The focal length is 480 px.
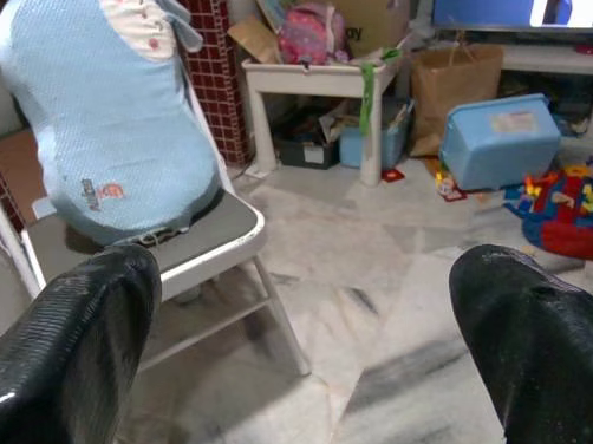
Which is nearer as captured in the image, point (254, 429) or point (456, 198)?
point (254, 429)

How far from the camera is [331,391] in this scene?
100.7cm

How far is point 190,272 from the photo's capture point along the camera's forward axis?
2.479 feet

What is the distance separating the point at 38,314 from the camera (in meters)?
0.065

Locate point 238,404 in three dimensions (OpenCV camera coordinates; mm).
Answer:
(-125, 389, 997)

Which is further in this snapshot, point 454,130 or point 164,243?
point 454,130

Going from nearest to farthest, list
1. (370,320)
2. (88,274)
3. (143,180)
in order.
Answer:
1. (88,274)
2. (143,180)
3. (370,320)

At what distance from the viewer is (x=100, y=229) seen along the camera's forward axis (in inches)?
29.96

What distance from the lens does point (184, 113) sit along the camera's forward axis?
0.863 metres

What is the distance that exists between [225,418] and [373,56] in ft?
3.639

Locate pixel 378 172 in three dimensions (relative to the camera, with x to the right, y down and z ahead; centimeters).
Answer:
(27.6, -16.5, 165.1)

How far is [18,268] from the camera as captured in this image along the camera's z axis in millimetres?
801

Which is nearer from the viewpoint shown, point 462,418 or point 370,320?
point 462,418

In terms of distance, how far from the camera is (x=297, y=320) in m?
1.186

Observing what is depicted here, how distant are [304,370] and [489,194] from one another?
2.928 feet

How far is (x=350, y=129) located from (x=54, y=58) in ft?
3.511

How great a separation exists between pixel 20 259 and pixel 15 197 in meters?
0.273

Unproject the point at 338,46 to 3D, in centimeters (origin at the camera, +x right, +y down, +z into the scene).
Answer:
(12.6, -53.7, 150.2)

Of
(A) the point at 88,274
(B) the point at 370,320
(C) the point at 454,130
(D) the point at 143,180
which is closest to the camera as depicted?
(A) the point at 88,274

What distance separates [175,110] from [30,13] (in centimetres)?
26.5

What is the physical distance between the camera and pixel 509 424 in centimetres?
8.1

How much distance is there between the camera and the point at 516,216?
145.8 cm

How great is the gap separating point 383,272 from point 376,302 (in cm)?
12.0
